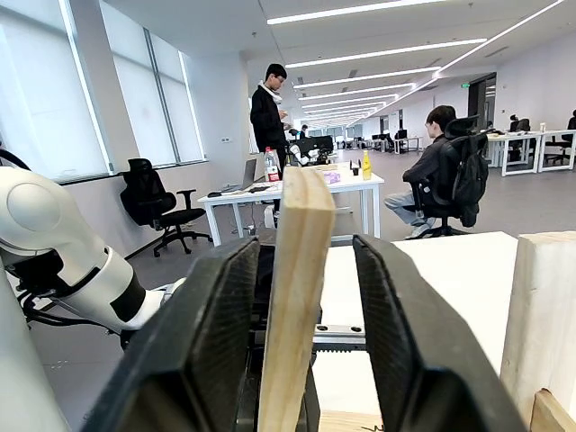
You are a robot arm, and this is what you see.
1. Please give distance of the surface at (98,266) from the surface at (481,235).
About 86.0 centimeters.
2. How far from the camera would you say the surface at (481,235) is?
76.4 centimeters, roughly.
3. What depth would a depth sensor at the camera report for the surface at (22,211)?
Depth: 23.1 centimeters.
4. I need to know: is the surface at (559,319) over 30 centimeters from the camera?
Nope.
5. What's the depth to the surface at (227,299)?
About 7.2 centimeters from the camera.
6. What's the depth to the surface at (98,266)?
I'd estimate 29.4 centimeters.
